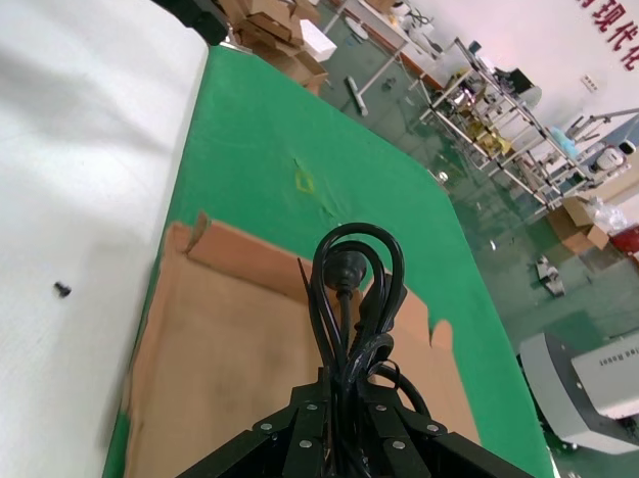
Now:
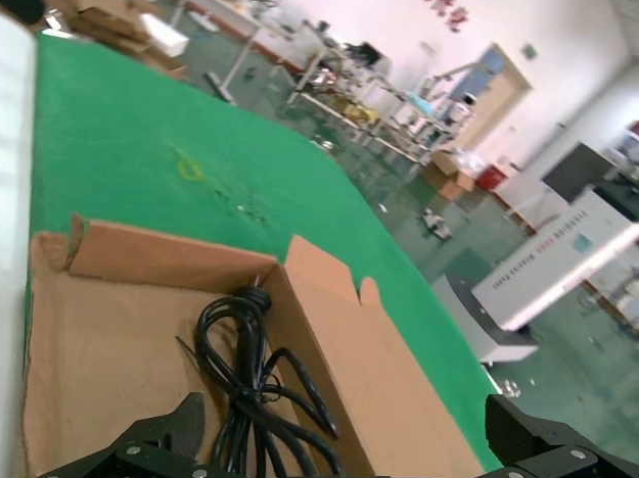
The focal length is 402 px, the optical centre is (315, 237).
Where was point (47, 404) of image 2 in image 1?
[150, 359]
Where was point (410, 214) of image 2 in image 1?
[522, 259]
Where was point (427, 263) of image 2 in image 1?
[527, 315]
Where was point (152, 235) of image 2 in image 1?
[257, 242]
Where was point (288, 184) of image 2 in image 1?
[392, 211]
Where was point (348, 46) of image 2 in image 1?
[496, 71]
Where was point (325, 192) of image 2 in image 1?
[426, 225]
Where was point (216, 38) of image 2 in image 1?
[365, 45]
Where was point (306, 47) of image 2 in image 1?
[451, 65]
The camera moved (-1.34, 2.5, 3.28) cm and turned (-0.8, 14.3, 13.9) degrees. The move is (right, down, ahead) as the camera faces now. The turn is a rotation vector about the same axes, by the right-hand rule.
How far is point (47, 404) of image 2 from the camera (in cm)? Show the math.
Same point in image 1: (150, 359)
Lens distortion: small
With the camera's turn undone = (150, 359) rotated by (0.8, -14.3, -13.9) degrees = (60, 423)
Parallax in y = 423 - 404 = 19 px
Pixels from centre = 423 - 237 = 186 px
Depth = (focal length · move down - pixels from centre · move ahead) / parallax = (402 · 2.5 - 186 · 3.28) / 19 = (1005 - 610.08) / 19 = 394.92 / 19 = 20.8 cm
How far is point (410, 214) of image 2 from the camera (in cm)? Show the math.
Same point in image 1: (522, 259)
Lens distortion: small
With the camera's turn undone = (522, 259) rotated by (0.8, -14.3, -13.9) degrees = (407, 217)
Parallax in x = 407 - 410 = -3 px, too small to triangulate
Estimated depth ≈ 387.2 cm
